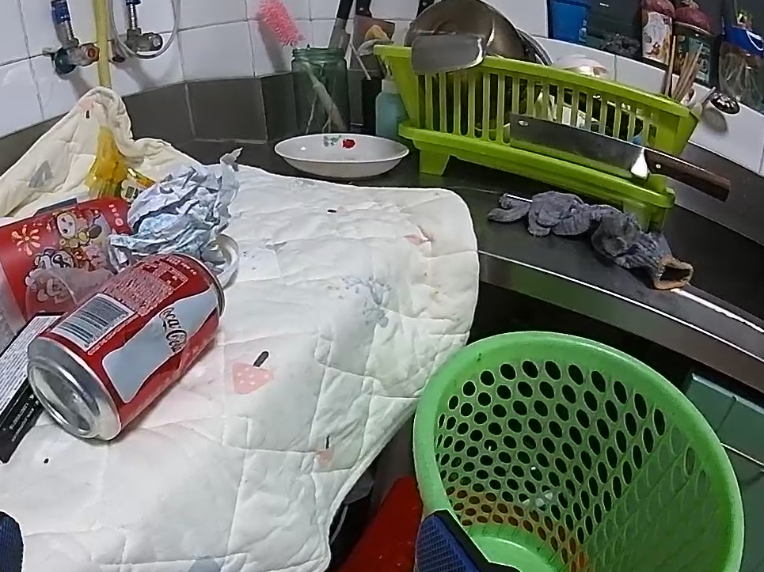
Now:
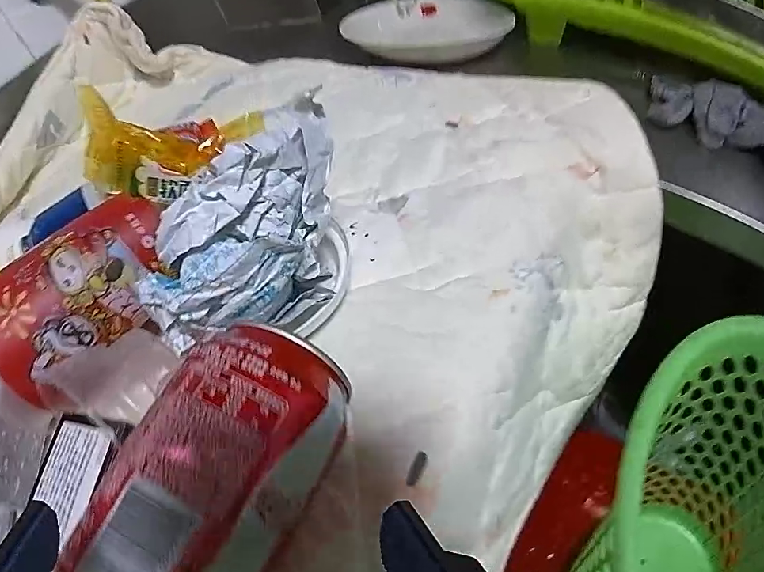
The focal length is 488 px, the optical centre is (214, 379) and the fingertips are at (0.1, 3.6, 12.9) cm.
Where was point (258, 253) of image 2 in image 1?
[184, 222]
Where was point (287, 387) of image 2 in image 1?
[189, 272]
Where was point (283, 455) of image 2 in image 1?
[182, 299]
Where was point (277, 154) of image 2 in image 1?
[206, 178]
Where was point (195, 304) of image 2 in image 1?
[142, 246]
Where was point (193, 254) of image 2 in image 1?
[149, 217]
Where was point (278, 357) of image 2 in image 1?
[186, 261]
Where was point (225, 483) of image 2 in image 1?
[147, 302]
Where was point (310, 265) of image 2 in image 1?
[212, 243]
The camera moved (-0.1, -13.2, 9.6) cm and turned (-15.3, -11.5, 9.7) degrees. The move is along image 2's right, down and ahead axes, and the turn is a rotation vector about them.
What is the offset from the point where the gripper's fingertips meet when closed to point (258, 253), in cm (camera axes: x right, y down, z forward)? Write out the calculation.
Same point in image 1: (184, 222)
Lens distortion: small
Corrected for the turn = (184, 222) rotated by (15.3, 11.5, -9.7) degrees = (243, 60)
Parallax in y = 60 − 253 = -193 px
Pixels from centre = 60 − 379 = -319 px
Depth = (focal length × move down − pixels from centre × move ahead) / parallax = (488 × (-13.2) − (-319) × 9.6) / (-193) = (-6441.6 − (-3062.4)) / (-193) = -3379.2 / (-193) = 17.5 cm
Right of the camera = (x − centre x) × depth / focal length = (258 − 214) × 17.5 / 488 = 1.6 cm
Down from the camera = (y − centre y) × depth / focal length = (253 − 379) × 17.5 / 488 = -4.5 cm
From the fingertips = (right, down, depth) − fingertips = (1.6, -4.5, 17.5) − (0.1, 3.6, 12.9) = (1.5, -8.1, 4.6) cm
Would closing now pinch that exact spot? no
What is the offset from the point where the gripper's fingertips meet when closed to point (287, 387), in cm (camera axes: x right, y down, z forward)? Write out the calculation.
Same point in image 1: (189, 272)
Lens distortion: small
Corrected for the turn = (189, 272) rotated by (15.3, 11.5, -9.7) degrees = (258, 120)
Parallax in y = 120 − 387 = -267 px
Pixels from centre = 120 − 379 = -259 px
Depth = (focal length × move down − pixels from centre × move ahead) / parallax = (488 × (-13.2) − (-259) × 9.6) / (-267) = (-6441.6 − (-2486.4)) / (-267) = -3955.2 / (-267) = 14.8 cm
Right of the camera = (x − centre x) × depth / focal length = (287 − 214) × 14.8 / 488 = 2.2 cm
Down from the camera = (y − centre y) × depth / focal length = (387 − 379) × 14.8 / 488 = 0.2 cm
From the fingertips = (right, down, depth) − fingertips = (2.2, 0.2, 14.8) − (0.1, 3.6, 12.9) = (2.1, -3.4, 1.9) cm
Would closing now pinch that exact spot? no
